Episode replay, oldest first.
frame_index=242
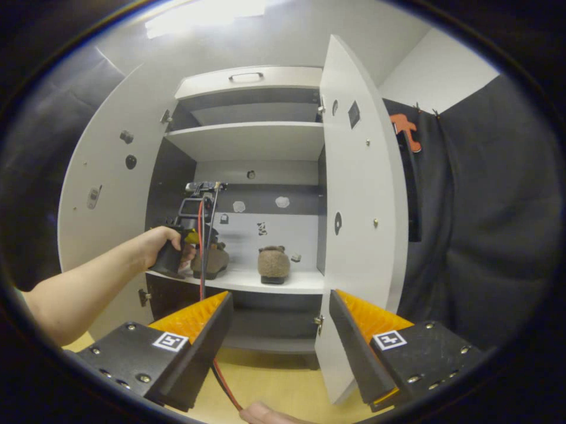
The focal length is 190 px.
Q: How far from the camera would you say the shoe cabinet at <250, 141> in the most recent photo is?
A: 55.0 centimeters.
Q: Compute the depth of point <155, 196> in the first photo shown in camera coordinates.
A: 45.7 centimeters.
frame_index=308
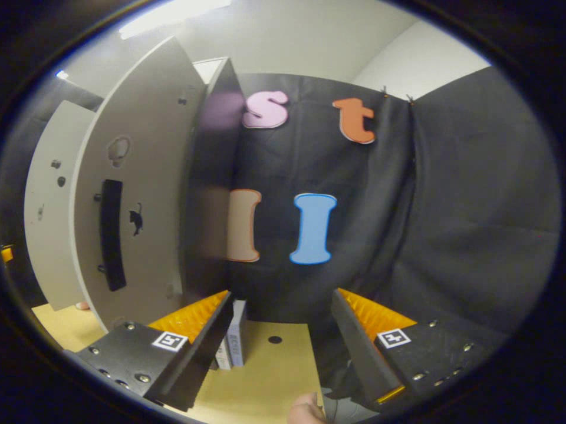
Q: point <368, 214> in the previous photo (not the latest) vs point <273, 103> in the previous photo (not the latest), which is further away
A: Point <273, 103> in the previous photo (not the latest).
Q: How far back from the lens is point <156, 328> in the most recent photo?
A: 6.4 centimeters.
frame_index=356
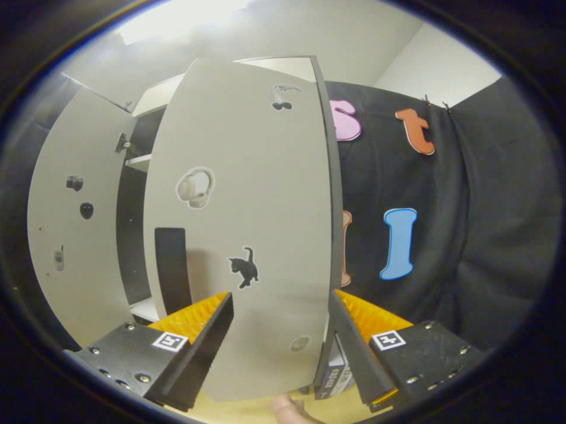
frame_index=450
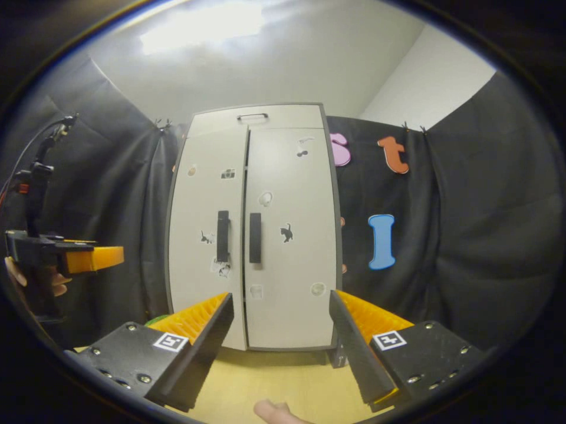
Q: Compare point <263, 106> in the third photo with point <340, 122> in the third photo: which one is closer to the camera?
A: Point <263, 106> in the third photo.
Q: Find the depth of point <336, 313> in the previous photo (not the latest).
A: 11.8 centimeters.
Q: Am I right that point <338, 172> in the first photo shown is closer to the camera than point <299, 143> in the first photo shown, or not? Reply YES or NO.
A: YES.
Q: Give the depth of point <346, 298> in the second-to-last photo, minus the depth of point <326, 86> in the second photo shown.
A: -57.3 centimeters.
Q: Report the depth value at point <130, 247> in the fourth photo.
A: 66.8 centimeters.
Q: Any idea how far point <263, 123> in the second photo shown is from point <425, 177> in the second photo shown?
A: 74.4 centimeters.
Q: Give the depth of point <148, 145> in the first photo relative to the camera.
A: 38.4 centimeters.
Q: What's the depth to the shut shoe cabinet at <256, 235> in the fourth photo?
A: 49.3 centimeters.
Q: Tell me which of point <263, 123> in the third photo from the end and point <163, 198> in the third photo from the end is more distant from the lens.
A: Point <263, 123> in the third photo from the end.
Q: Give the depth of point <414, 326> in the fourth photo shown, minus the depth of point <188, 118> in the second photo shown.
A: -28.2 centimeters.
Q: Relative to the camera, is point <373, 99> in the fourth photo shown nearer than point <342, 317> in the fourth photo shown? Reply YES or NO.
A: NO.
